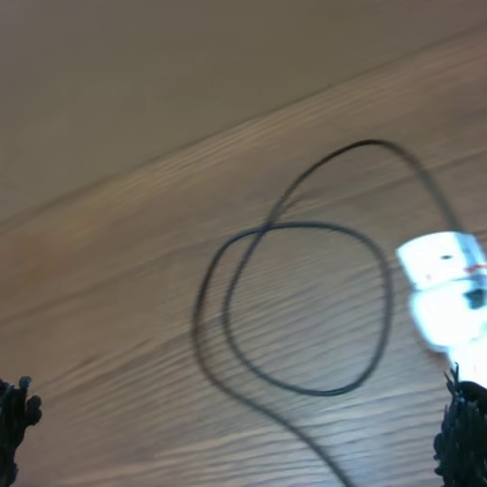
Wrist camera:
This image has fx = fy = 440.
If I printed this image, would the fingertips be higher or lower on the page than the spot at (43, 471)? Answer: Higher.
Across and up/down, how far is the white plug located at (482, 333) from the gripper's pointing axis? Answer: Right by 18.8cm, down by 13.4cm.
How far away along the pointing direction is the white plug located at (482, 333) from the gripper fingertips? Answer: 20.7cm.
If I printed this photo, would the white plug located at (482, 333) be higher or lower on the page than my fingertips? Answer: Higher.
